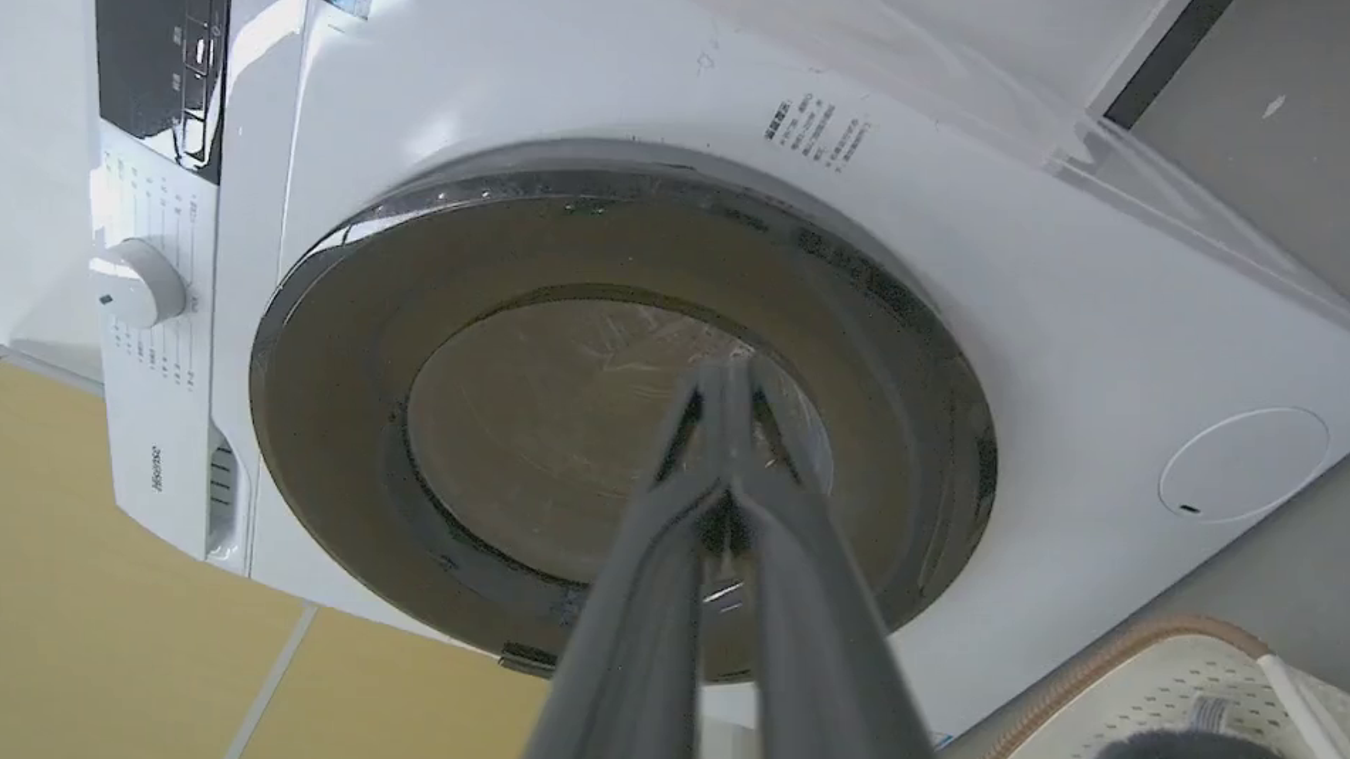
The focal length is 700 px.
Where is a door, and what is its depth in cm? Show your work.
Position in the image: (349, 402)
Edge pixels: (261, 446), (971, 368)
Apparent span = √((971 − 261)² + (446 − 368)²) = 714 px
Actual span ≈ 45.0 cm
Depth = focal length × actual span / apparent span = 700 × 45.0 / 714 = 44.1 cm
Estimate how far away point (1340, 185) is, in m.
0.579
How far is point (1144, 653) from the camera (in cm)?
44.3
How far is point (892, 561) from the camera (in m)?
0.495
